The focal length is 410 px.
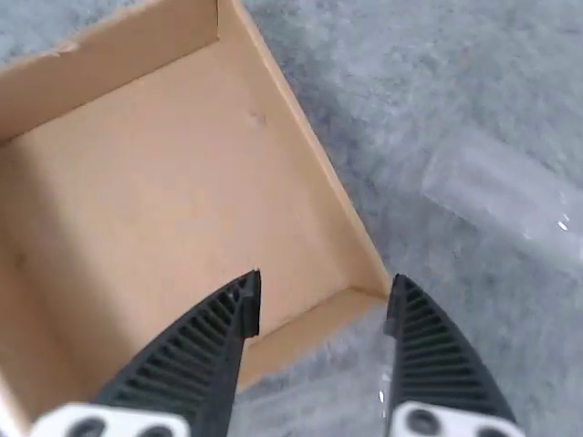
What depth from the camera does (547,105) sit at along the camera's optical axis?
0.244 m

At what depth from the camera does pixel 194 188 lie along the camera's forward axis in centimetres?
23.6

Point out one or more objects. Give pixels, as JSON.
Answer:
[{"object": "clear bottle", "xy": [503, 192]}]

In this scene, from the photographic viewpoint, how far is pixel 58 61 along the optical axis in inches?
7.70

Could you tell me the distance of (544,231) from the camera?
23.9 cm

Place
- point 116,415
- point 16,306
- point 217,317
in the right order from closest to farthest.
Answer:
point 116,415, point 217,317, point 16,306

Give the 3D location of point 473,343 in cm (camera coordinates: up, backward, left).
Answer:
(-6.9, -22.7, -10.1)

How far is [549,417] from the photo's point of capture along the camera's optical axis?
22.7 cm

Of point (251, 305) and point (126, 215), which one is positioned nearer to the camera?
point (251, 305)

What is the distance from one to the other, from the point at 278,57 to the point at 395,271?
139 mm

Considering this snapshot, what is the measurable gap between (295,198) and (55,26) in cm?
17.4

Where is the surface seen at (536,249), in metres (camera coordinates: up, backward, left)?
(-0.018, -0.237, -0.142)

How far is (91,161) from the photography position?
0.767 feet

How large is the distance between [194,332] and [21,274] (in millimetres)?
172

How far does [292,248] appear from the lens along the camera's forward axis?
0.237 meters

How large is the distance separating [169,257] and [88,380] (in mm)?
77

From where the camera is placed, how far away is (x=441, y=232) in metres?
0.230
